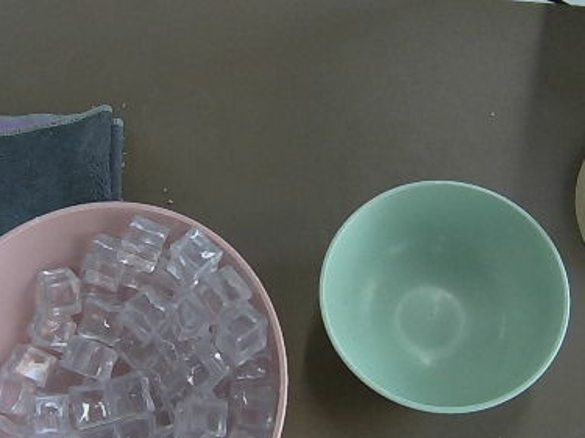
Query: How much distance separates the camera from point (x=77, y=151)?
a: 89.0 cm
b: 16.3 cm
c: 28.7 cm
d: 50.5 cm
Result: d
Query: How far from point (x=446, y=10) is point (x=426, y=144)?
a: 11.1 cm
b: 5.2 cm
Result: a
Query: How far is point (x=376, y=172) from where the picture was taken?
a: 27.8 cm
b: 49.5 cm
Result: b
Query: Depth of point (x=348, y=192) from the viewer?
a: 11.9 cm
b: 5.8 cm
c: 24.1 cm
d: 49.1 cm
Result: d
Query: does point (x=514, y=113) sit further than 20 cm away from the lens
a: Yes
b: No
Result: a
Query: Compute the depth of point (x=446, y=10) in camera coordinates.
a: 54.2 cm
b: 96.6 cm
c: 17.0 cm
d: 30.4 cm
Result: a
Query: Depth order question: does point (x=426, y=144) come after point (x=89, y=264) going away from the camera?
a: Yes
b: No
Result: a
